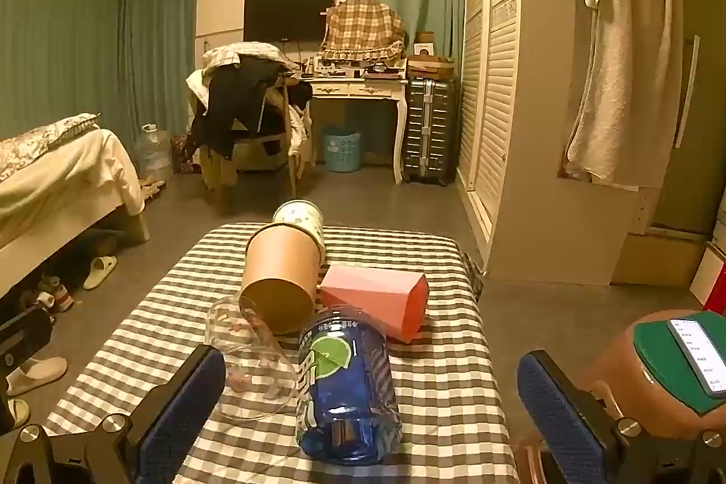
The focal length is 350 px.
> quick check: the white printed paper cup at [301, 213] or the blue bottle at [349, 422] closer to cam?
blue bottle
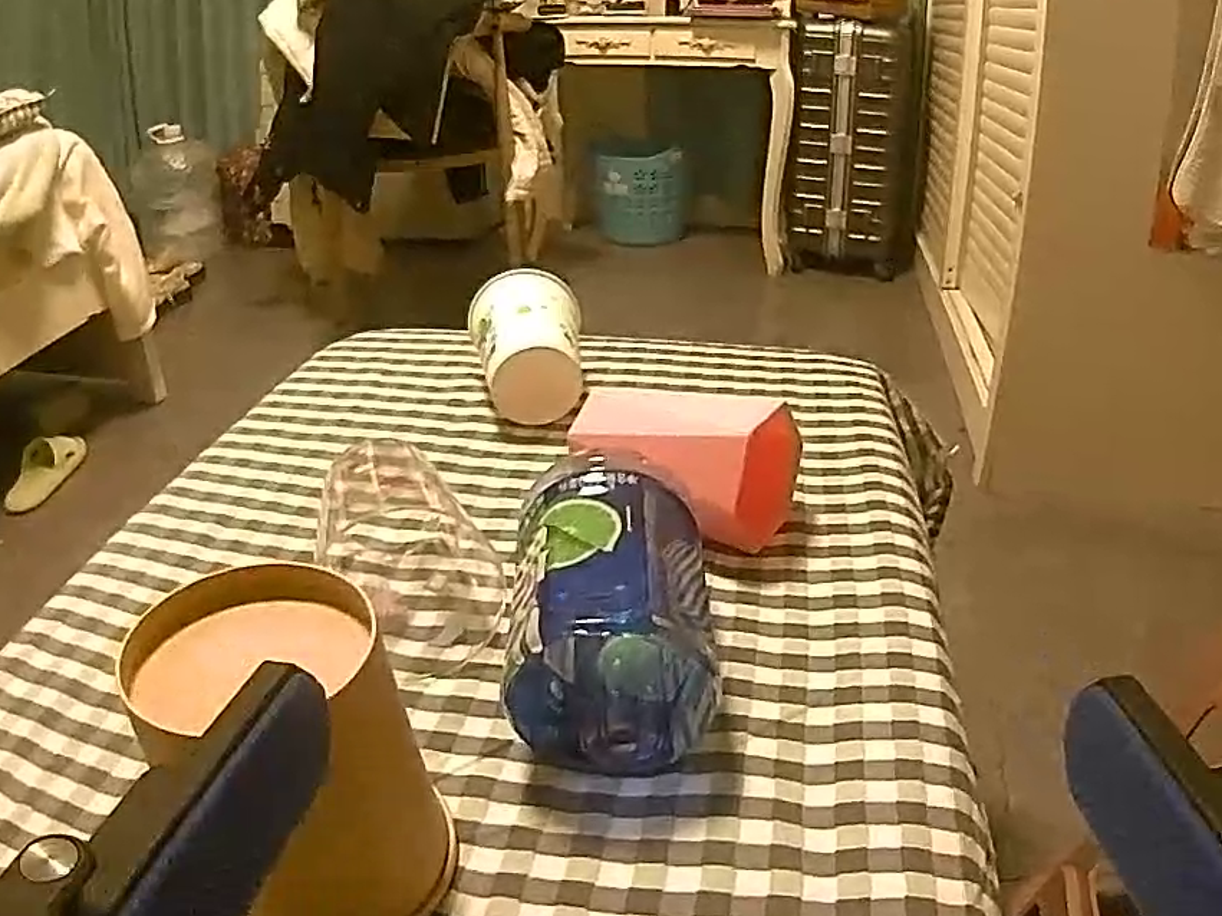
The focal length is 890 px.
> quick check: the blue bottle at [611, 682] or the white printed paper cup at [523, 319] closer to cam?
blue bottle
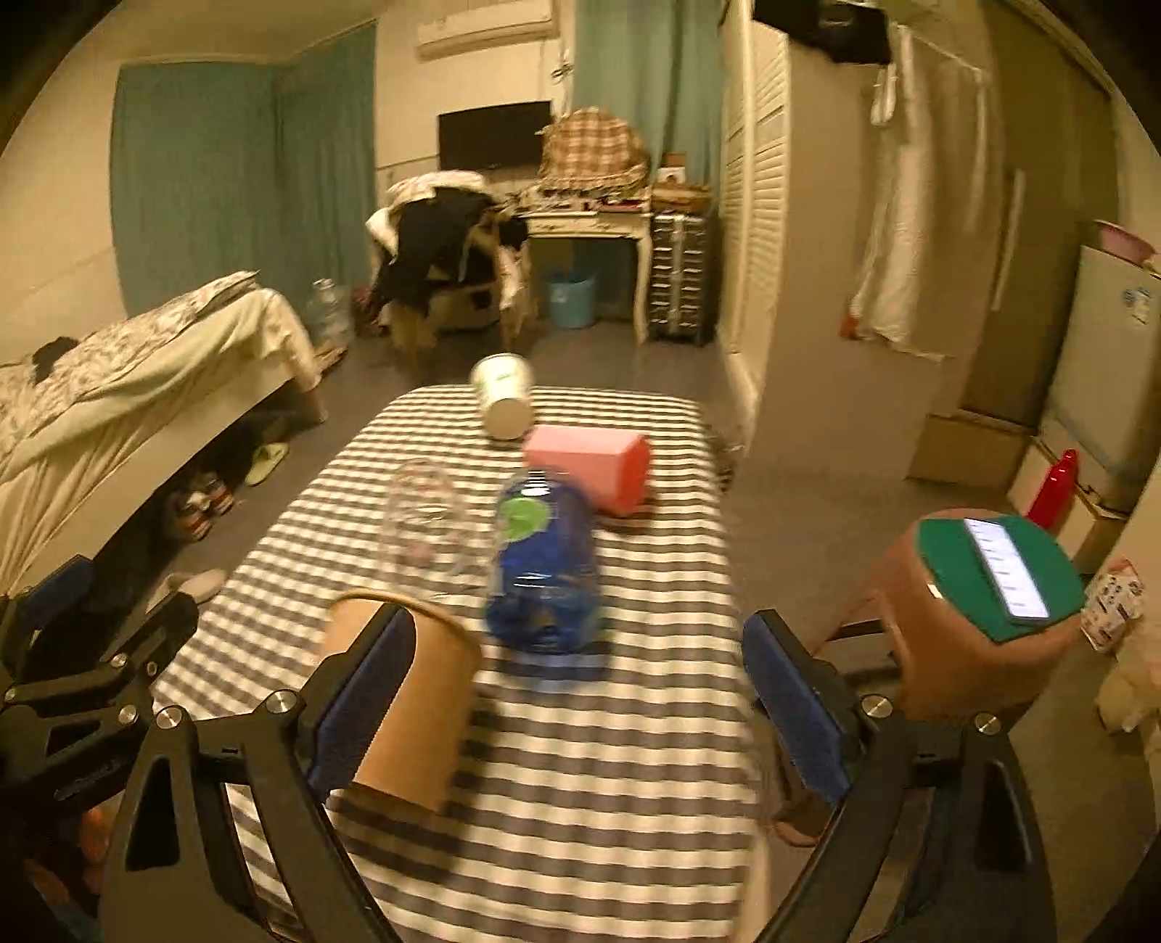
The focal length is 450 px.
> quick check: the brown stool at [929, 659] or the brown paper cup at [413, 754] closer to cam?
brown paper cup
